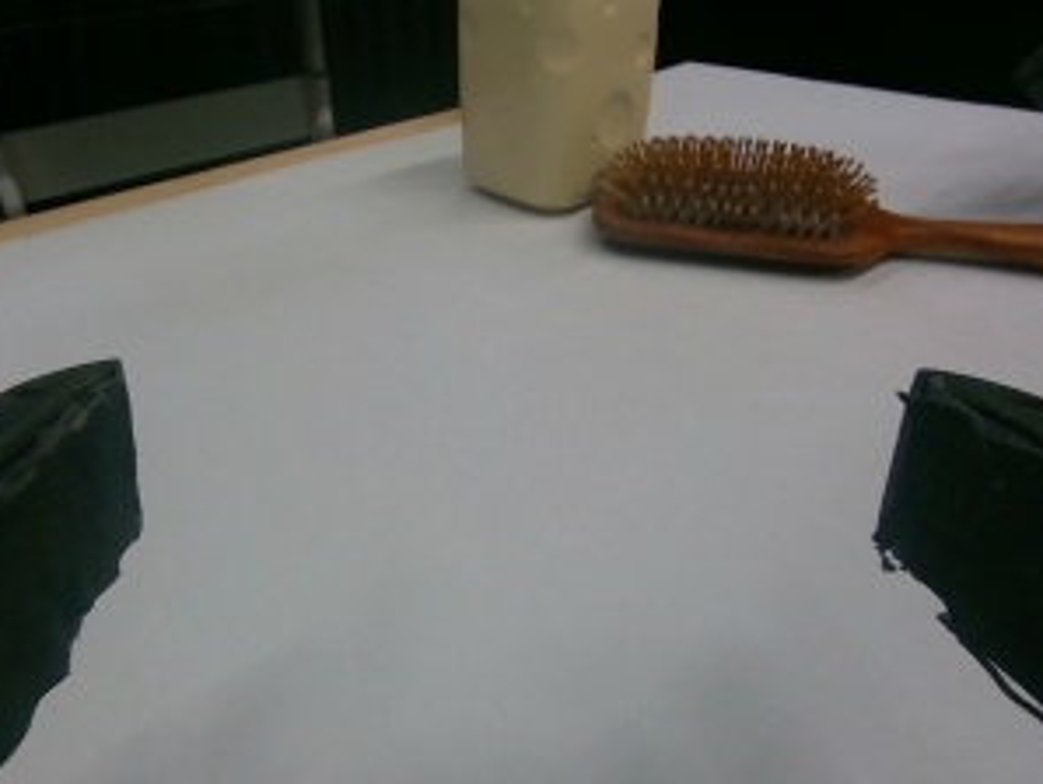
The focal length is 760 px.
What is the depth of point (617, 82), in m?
0.382
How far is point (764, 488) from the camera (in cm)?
22.1
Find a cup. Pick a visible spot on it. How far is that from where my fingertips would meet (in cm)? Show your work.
Where the fingertips would meet: pixel (502, 415), depth ≈ 11.4 cm
Cup: pixel (554, 57), depth ≈ 36.1 cm
Ahead = object depth − fingertip depth = 36.1 − 11.4 = 24.7 cm
Right of the fingertips ≈ 4.6 cm
Down from the fingertips ≈ -15.4 cm
Distance = √(ahead² + right² + down²) = √(24.7² + 4.6² + (-15.4)²) = 29.5 cm
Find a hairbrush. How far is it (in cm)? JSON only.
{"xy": [747, 201], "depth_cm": 32.9}
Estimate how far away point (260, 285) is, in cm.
35.1
